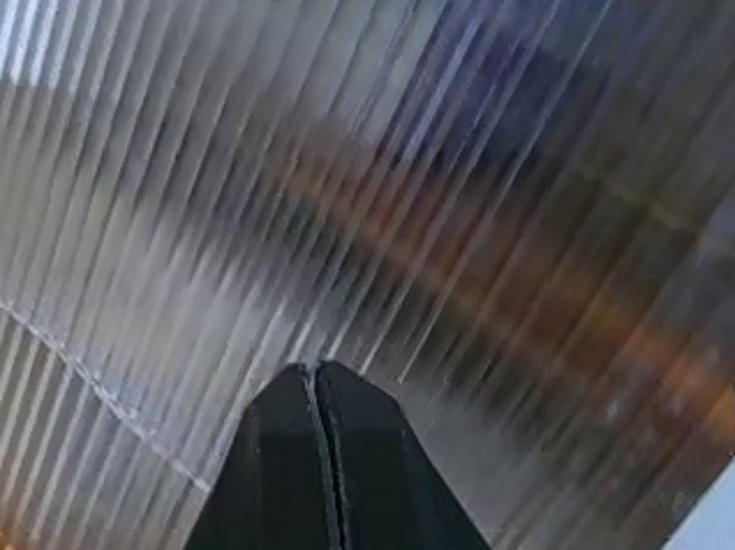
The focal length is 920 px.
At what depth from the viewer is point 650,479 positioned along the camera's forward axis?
0.145m

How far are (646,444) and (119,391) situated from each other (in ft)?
0.403

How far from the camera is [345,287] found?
178 millimetres

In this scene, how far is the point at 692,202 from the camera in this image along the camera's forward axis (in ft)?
0.467

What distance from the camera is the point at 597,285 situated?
15.1 centimetres

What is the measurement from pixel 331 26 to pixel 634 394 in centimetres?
8.6

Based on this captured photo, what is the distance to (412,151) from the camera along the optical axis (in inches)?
6.67

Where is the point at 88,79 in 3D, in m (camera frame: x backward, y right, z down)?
(-0.213, -0.066, -0.046)

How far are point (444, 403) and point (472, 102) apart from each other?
0.052 m

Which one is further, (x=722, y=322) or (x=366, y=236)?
(x=366, y=236)

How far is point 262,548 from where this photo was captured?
7.2cm

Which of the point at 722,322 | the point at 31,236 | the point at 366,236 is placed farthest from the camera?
the point at 31,236

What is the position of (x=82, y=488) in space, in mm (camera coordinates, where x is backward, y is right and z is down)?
(-223, -73, 54)

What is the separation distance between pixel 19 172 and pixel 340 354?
0.354 ft

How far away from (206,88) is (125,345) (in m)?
0.063

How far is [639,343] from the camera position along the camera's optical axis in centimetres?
14.7

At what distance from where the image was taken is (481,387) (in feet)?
0.515

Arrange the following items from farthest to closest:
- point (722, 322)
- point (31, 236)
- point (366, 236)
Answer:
point (31, 236) → point (366, 236) → point (722, 322)

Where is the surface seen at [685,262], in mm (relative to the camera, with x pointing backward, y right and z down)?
(-143, 46, -2)

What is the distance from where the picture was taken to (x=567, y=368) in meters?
0.154

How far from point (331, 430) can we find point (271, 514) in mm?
12

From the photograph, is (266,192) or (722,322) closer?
(722,322)

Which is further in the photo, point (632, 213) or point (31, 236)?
point (31, 236)
